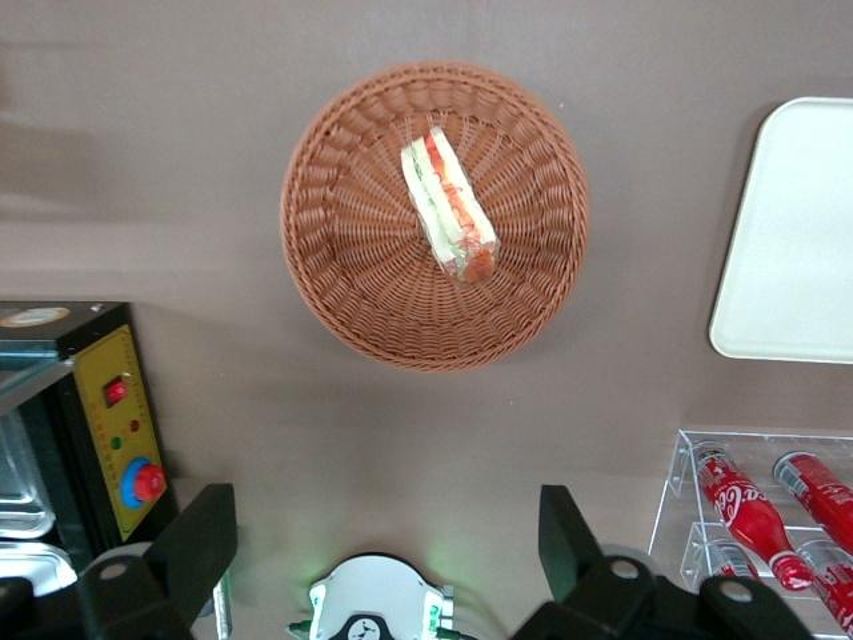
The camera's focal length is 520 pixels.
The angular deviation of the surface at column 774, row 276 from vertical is 90°.
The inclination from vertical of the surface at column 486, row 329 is 36°.
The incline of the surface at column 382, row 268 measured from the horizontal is 3°.
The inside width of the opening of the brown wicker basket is 273 millimetres.
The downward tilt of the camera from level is 69°.
